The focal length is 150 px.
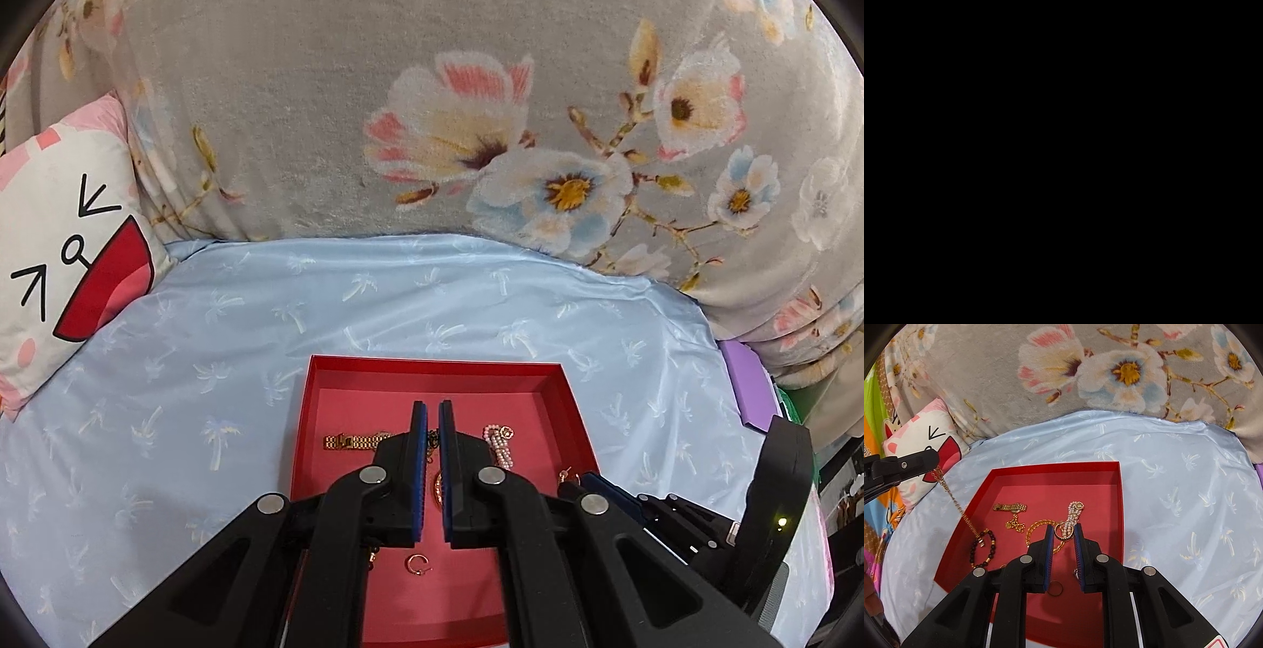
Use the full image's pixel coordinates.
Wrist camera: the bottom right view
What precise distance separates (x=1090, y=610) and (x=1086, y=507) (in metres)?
0.148

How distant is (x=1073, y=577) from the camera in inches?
6.70

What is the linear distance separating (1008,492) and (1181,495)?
1.047ft

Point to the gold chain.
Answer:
(956, 502)

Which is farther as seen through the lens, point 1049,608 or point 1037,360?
point 1037,360

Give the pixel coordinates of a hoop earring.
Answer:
(1064,532)

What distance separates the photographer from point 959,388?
33.2cm

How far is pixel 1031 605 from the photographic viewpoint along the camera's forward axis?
15.2 cm

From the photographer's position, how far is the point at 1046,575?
72mm

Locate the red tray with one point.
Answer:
[1115, 493]

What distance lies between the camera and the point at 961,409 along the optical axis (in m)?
0.410

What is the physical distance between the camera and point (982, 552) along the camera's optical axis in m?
0.215

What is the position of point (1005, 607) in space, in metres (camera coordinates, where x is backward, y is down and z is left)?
(-0.045, 0.046, 0.024)

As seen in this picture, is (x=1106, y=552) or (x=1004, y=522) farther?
(x=1004, y=522)

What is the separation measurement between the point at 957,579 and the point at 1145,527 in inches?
12.04

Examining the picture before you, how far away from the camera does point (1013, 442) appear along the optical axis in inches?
16.17

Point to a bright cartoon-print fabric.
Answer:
(874, 406)

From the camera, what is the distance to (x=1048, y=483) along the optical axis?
28.6cm

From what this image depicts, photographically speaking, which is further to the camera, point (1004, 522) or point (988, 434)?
point (988, 434)

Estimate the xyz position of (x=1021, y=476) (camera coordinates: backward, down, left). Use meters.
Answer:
(-0.289, -0.028, 0.082)
